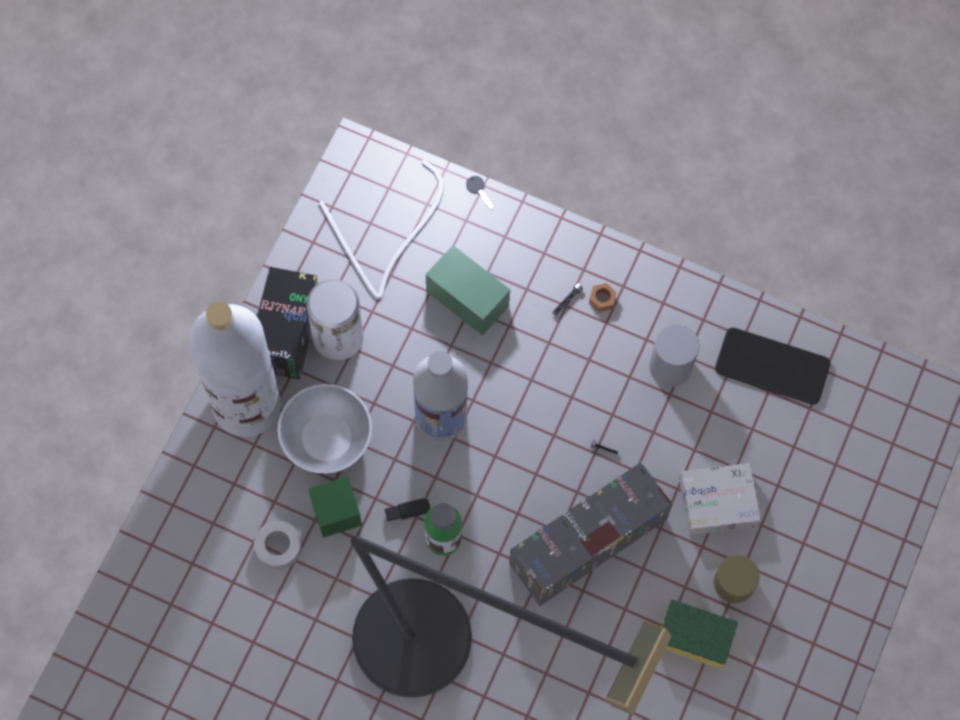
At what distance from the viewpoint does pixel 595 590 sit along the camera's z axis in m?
2.384

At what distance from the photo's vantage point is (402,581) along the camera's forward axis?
7.767ft

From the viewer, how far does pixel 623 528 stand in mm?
2341

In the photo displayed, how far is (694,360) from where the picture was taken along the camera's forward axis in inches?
95.41

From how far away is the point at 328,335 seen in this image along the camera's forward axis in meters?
2.403

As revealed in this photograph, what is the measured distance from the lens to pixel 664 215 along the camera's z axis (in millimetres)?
3520

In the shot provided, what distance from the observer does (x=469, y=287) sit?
8.090 ft

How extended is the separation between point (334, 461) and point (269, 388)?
0.466 ft

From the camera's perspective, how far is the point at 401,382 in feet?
8.133

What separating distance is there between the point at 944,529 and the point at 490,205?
119.8cm

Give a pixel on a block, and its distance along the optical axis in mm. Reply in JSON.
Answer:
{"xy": [467, 290], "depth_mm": 2464}

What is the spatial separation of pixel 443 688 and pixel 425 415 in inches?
13.22

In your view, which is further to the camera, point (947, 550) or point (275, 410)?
point (947, 550)

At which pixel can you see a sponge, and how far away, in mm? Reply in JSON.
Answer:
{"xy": [699, 633], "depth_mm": 2333}

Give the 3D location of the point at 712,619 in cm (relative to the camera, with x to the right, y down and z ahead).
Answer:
(28.5, 31.8, 234.0)

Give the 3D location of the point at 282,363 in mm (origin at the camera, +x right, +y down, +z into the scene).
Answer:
(-252, 4, 2432)

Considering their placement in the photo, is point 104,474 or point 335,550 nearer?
point 335,550

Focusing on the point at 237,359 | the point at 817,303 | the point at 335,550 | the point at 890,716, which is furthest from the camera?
the point at 817,303

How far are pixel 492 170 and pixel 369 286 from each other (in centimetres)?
107.4
